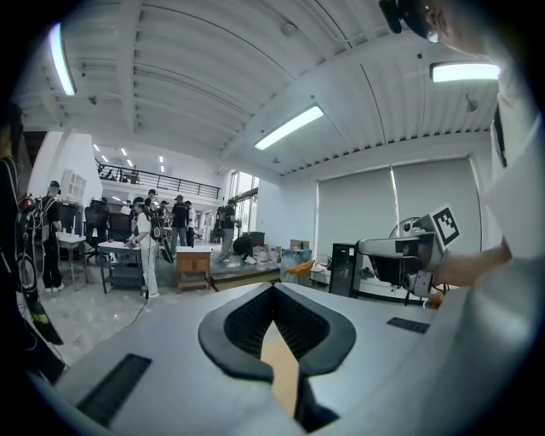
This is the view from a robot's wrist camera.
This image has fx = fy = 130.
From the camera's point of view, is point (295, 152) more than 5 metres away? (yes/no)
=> No.
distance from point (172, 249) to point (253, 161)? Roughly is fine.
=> Approx. 3.2 metres.
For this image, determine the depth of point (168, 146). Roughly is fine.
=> Approx. 1.9 metres.
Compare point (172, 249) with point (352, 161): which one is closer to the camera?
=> Point (352, 161).
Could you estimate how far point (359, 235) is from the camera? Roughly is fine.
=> Approx. 2.3 metres.
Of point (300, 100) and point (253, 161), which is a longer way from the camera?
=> Point (253, 161).
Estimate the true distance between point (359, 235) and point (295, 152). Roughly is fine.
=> Approx. 2.2 metres.
